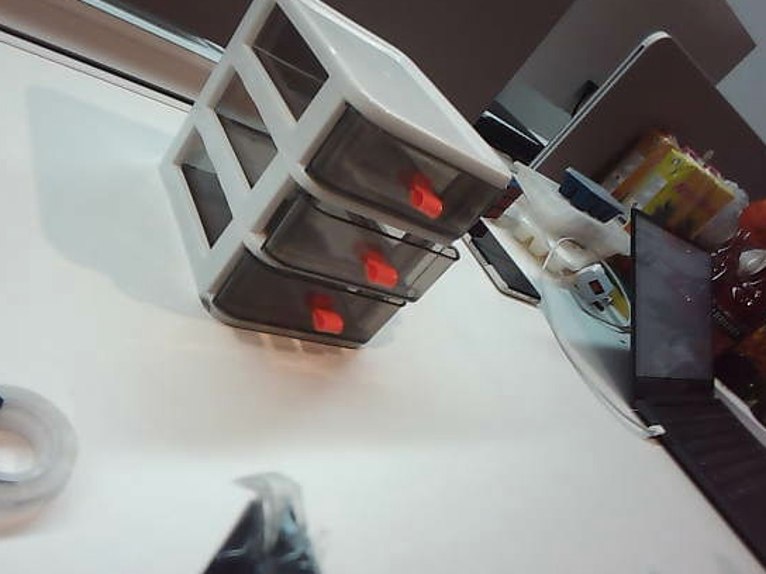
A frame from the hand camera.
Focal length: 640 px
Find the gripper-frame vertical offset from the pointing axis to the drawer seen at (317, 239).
Down: 77 mm.
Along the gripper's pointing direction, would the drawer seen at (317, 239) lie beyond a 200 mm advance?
Yes.
